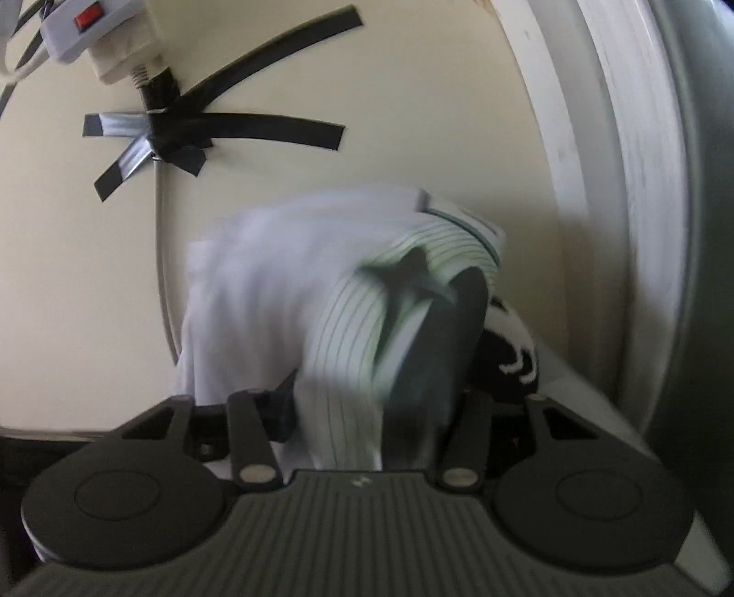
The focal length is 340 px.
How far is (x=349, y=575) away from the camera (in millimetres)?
37

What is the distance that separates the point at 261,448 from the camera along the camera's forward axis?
6.7 centimetres

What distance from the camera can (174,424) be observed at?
73 mm

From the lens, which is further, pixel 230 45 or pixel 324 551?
pixel 230 45

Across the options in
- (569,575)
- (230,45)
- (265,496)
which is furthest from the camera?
(230,45)

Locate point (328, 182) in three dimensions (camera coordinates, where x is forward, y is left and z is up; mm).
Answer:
(231, 32, 93)

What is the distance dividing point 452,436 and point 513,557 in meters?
0.04

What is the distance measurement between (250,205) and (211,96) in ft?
0.30

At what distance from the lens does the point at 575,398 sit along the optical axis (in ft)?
0.52

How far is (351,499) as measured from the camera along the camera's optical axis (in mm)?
53

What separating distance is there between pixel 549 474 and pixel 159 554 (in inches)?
2.75

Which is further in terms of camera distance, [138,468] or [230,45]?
[230,45]

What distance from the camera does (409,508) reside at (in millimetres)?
51

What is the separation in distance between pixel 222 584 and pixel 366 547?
22 mm

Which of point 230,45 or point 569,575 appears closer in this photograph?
point 569,575

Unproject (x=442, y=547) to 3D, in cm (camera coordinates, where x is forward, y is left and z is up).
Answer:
(4.2, -1.1, -3.5)

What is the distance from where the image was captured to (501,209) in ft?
0.81

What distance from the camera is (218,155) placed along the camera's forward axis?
0.21m

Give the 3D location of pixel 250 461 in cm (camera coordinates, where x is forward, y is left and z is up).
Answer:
(6.3, 2.5, -3.1)

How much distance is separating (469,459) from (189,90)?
0.913 ft

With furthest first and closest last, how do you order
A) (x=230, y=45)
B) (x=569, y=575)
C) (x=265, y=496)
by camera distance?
1. (x=230, y=45)
2. (x=265, y=496)
3. (x=569, y=575)

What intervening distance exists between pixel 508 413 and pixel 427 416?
0.02 m

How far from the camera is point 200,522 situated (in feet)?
0.14
